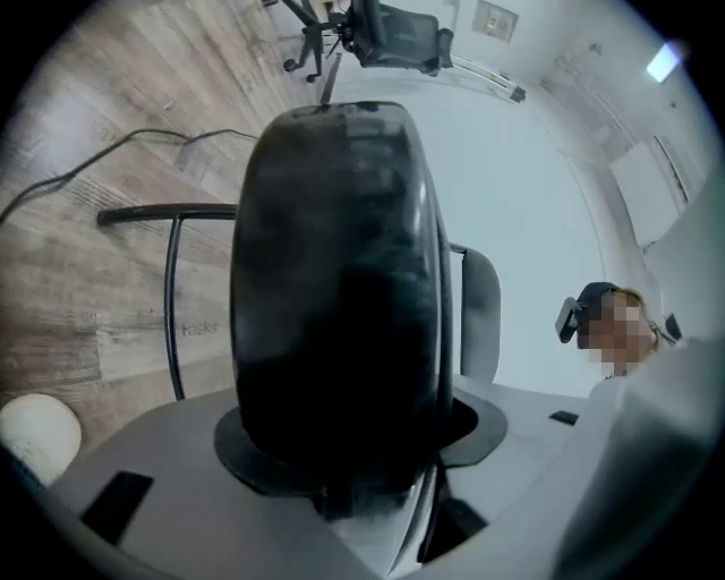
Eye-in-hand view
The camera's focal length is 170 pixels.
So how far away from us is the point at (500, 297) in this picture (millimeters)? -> 450 mm
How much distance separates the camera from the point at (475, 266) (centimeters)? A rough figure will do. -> 41 cm
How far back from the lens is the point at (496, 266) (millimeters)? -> 724 mm
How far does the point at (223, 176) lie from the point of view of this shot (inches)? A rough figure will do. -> 15 in
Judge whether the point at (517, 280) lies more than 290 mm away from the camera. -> yes
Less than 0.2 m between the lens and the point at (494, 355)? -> no
